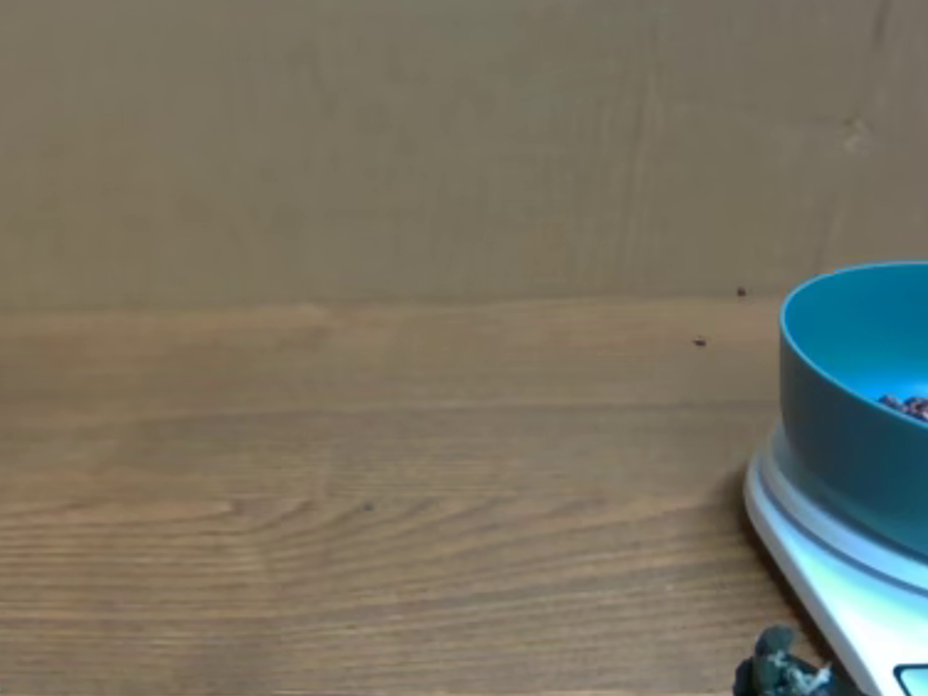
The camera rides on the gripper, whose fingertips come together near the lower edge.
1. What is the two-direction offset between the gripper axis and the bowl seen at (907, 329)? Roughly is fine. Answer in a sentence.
It's 253 mm right and 60 mm down in the gripper's frame.
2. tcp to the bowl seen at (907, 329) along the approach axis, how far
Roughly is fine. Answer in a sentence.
It's 279 mm.
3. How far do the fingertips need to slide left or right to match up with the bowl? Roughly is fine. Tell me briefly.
Probably 253 mm right.
